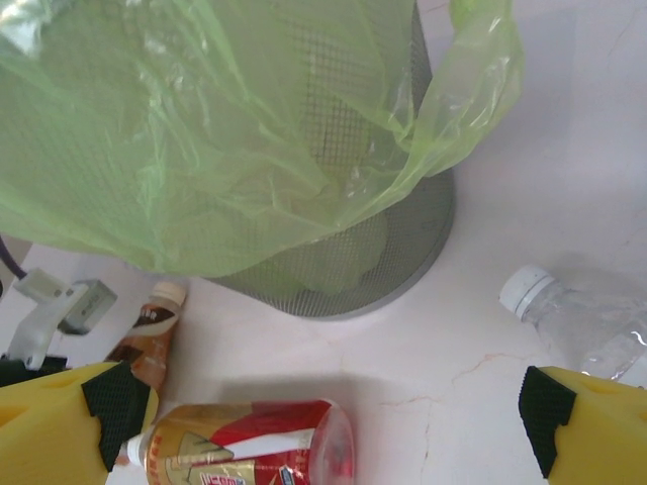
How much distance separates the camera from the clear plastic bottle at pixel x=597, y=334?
0.197 meters
